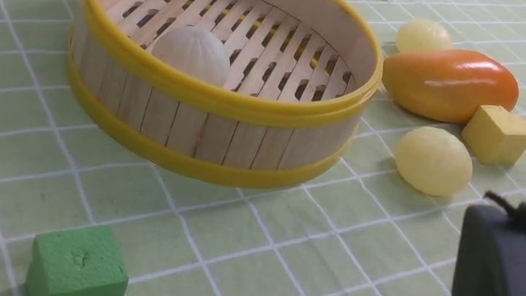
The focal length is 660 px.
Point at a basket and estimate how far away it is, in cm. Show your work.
Position in the image: (256, 134)
Edge pixels: (80, 6), (358, 121)
Size in pixels = √((358 - 80)² + (121 - 6)²) = 301 px
Physical size ≈ 18.8 cm
Distance = focal length · physical size / size in pixels = 660 · 18.8 / 301 = 41.2 cm
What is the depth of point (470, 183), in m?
0.496
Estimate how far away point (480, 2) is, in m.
0.861
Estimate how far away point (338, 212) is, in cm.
41.9
